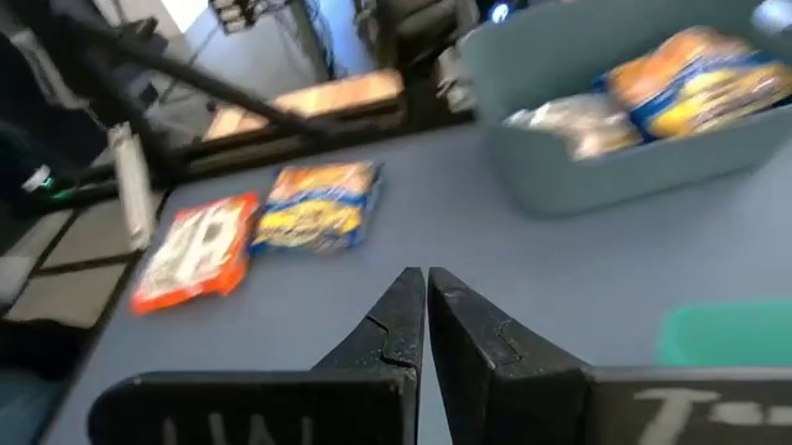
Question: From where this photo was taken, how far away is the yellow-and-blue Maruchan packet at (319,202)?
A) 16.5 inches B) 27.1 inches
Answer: A)

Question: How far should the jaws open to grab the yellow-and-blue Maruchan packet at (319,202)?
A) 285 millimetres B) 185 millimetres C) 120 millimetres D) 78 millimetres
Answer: C)

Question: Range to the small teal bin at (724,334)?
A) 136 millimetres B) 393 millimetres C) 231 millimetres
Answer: C)

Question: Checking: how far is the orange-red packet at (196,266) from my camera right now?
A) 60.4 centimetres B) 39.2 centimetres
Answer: B)

